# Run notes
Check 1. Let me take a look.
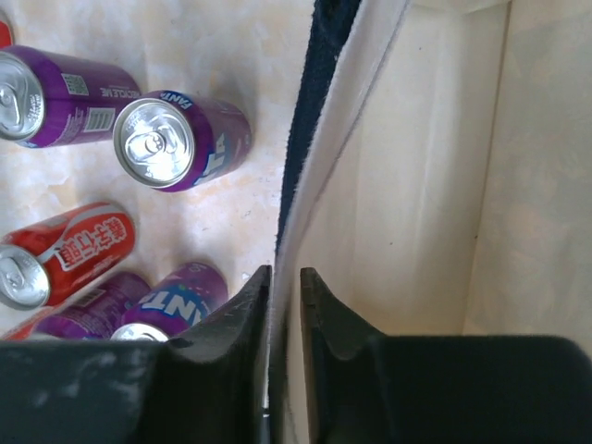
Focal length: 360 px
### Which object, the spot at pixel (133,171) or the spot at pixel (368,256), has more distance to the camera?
spot at pixel (368,256)

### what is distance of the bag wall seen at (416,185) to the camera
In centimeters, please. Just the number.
32

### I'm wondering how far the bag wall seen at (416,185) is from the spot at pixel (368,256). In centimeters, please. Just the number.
8

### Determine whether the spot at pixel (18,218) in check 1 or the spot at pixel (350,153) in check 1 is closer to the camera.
spot at pixel (350,153) in check 1

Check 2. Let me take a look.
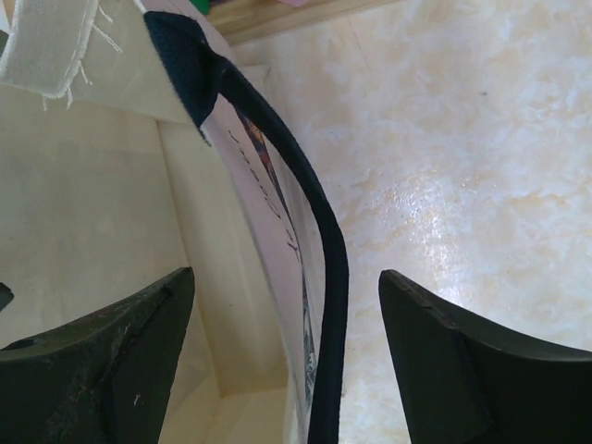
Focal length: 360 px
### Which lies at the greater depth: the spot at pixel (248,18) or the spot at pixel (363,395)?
spot at pixel (363,395)

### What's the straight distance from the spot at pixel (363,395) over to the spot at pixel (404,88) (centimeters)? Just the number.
31

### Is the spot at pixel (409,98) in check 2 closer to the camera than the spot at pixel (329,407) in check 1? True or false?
false

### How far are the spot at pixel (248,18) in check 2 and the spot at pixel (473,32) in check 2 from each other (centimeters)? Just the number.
20

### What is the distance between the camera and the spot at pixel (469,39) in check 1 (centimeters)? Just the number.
28

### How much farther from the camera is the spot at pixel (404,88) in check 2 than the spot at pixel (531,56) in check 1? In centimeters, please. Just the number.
7

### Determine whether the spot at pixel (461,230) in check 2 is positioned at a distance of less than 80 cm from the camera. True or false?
true

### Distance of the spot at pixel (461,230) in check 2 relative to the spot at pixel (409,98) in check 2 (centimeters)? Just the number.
13

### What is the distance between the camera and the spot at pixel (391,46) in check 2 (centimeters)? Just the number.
33

